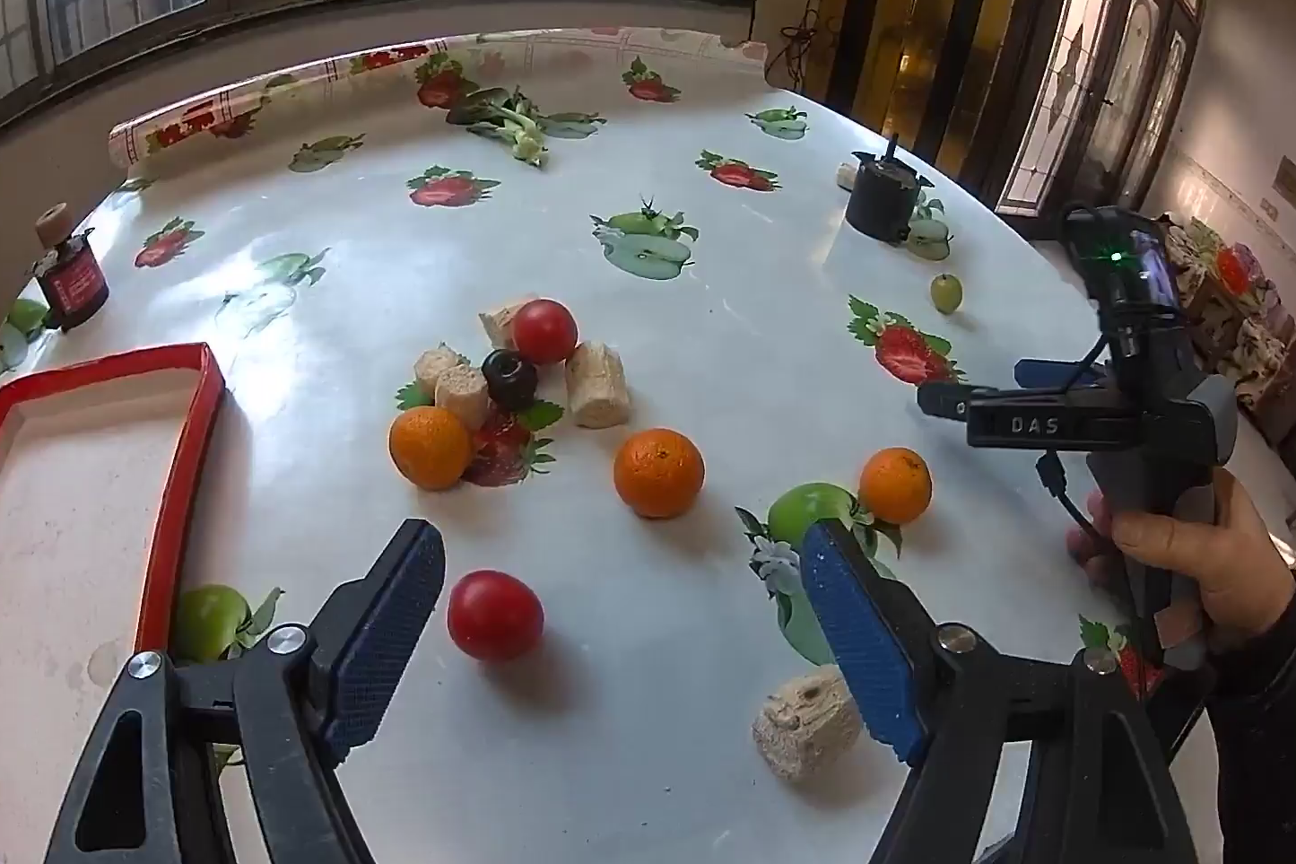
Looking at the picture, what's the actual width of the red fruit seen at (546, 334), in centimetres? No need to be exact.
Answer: 3 centimetres.
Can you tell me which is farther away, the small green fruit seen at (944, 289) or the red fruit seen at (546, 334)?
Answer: The small green fruit.
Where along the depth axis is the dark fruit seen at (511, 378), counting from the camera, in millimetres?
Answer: 261 millimetres.
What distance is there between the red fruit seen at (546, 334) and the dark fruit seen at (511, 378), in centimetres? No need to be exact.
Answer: 3 centimetres.
